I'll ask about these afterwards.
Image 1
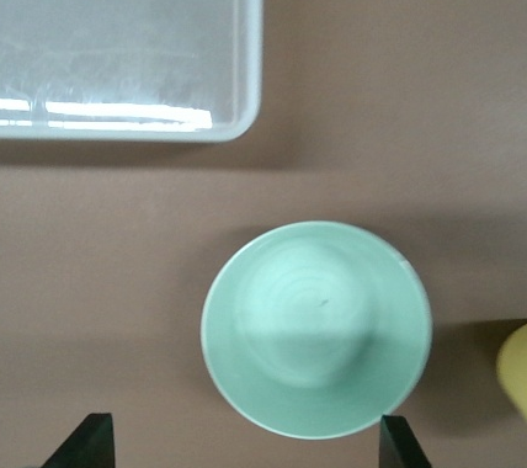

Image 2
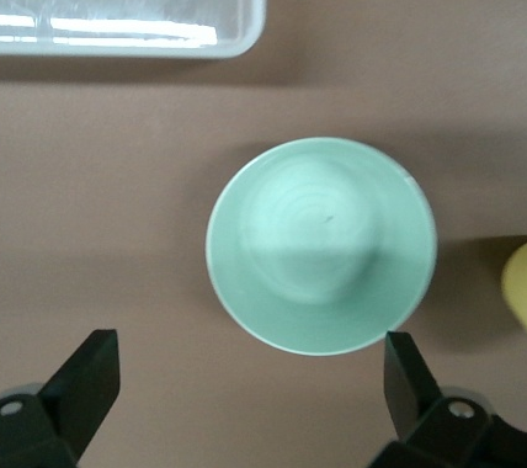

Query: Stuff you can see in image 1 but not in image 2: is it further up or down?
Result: up
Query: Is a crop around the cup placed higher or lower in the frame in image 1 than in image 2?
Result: lower
